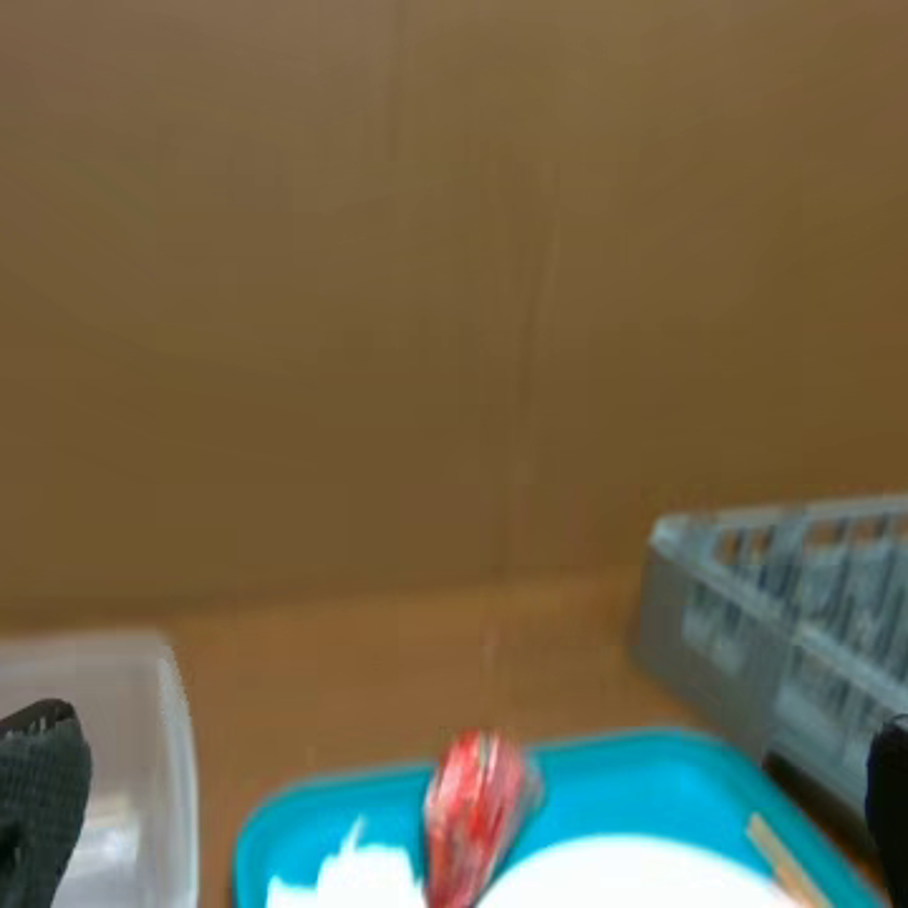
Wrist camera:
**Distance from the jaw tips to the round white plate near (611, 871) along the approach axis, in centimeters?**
20.5cm forward.

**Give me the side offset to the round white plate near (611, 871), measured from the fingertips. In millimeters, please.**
Around 65mm to the right.

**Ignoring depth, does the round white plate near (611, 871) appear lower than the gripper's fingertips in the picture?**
Yes.

